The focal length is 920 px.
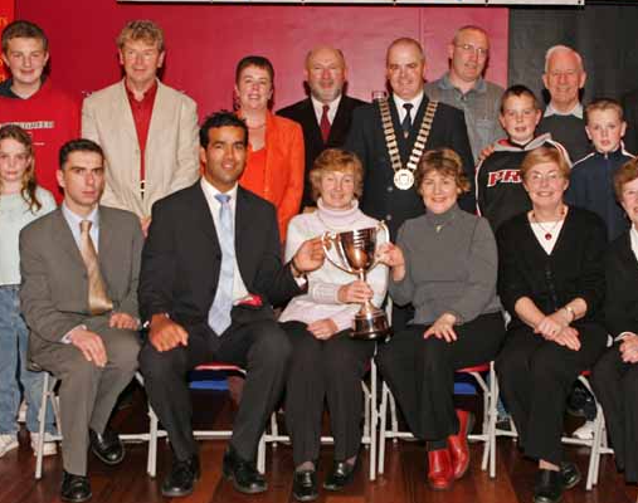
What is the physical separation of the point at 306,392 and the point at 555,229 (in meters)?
1.26

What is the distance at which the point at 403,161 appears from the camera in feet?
14.4

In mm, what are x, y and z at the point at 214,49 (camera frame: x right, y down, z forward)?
(-767, -1483, 6747)

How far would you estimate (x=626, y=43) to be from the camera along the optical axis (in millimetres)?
6751

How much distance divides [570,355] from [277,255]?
129 centimetres

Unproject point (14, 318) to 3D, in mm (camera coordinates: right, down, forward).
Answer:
(-1349, 297, 4154)

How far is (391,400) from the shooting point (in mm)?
4236

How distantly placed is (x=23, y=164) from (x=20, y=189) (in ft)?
0.39

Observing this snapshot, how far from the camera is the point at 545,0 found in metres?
6.03

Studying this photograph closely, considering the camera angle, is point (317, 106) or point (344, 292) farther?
point (317, 106)

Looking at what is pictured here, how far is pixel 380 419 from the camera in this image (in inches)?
155

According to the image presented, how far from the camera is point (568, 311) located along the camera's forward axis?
3753mm

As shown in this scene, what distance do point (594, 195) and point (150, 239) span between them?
6.59 feet

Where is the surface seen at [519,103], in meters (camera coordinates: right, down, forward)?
(0.91, -0.67, 4.12)

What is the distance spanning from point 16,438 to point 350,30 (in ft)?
12.4

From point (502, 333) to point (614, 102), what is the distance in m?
1.20

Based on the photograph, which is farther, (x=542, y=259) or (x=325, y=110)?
(x=325, y=110)

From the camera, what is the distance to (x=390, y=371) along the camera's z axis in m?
3.80

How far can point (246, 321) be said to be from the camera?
3.87 m

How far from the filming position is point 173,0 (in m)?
6.17
